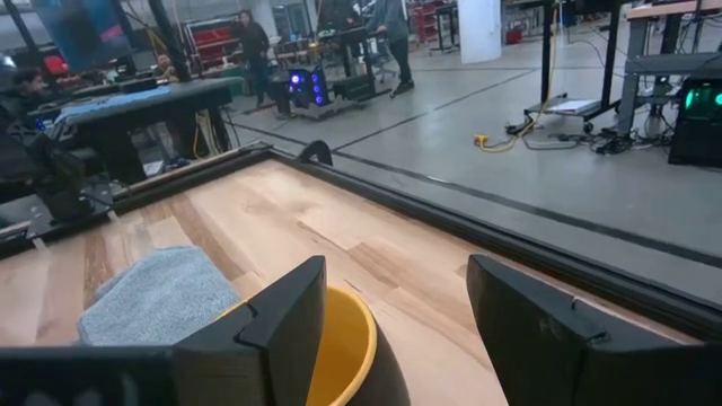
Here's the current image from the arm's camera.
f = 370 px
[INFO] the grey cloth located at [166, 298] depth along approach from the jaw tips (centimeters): 20.4
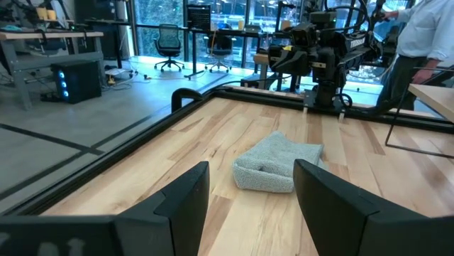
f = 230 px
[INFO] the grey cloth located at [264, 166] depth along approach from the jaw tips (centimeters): 23.1
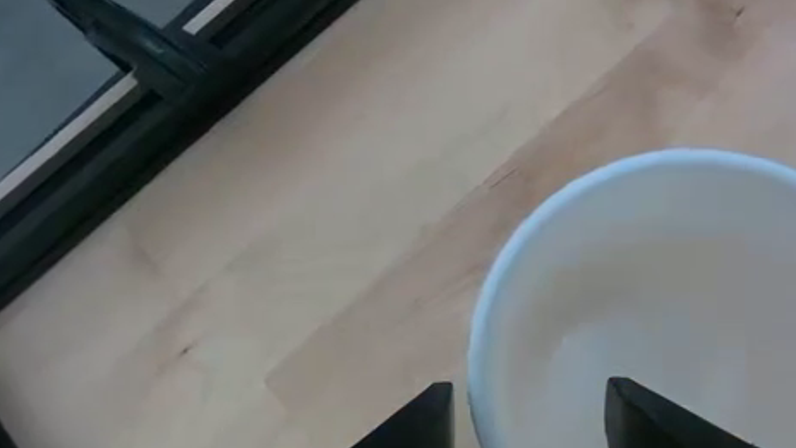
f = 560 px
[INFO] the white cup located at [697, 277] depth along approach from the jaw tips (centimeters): 3.3
